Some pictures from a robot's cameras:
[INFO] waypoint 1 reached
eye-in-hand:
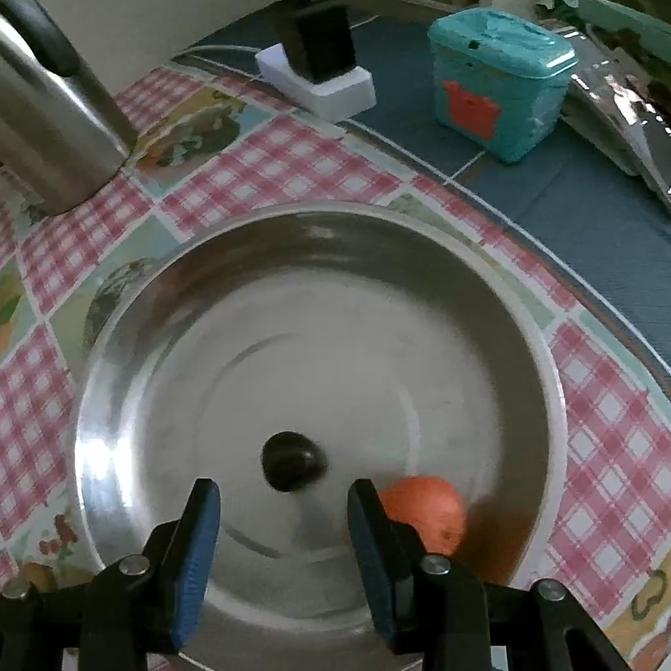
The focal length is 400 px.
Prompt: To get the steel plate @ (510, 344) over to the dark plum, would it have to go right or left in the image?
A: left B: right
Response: A

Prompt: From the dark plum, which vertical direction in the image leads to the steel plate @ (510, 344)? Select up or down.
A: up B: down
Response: A

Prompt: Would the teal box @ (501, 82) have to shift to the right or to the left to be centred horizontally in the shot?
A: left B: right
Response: A

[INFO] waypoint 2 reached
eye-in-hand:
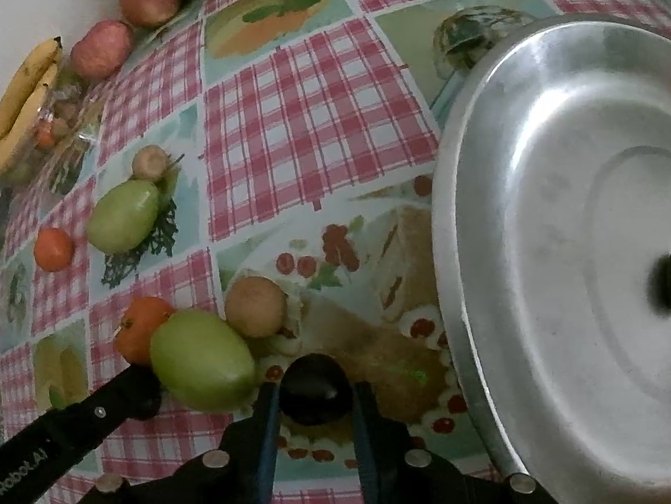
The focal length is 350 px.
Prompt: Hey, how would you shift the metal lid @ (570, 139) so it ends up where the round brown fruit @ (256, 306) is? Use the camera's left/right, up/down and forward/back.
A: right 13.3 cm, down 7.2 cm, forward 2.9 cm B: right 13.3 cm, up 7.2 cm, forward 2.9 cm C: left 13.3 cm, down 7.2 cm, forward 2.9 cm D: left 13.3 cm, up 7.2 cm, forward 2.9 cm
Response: C

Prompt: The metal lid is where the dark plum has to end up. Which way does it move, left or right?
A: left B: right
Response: B

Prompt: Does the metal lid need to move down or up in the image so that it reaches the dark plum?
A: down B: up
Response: A

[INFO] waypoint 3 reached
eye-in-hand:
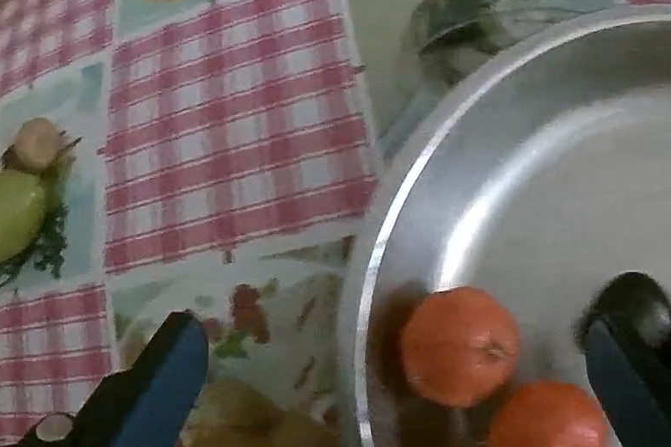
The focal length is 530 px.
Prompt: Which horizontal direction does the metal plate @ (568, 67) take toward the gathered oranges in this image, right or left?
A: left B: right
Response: A

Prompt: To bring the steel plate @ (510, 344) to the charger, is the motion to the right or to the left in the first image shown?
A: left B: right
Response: A

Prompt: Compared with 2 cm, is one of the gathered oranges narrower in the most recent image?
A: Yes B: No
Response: B

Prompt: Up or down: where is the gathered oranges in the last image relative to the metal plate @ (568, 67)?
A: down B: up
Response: A

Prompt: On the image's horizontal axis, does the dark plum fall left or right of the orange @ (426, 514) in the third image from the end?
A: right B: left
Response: B

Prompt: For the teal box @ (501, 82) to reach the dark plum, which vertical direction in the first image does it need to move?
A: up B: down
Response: B

